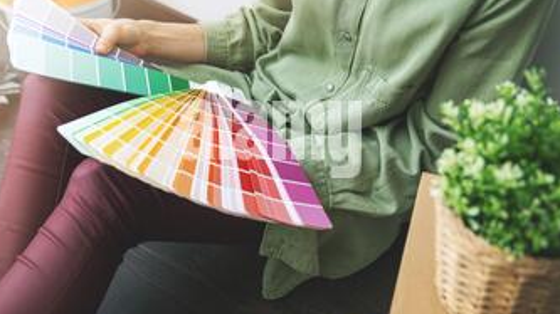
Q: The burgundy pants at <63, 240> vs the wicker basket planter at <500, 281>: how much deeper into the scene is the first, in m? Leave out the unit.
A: 0.309
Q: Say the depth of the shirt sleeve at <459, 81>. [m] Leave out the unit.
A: 1.193
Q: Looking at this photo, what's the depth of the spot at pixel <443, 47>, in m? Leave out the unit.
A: 1.190
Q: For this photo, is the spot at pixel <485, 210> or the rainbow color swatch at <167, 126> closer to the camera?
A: spot at pixel <485, 210>
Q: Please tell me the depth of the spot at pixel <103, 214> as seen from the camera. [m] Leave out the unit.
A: 1.229
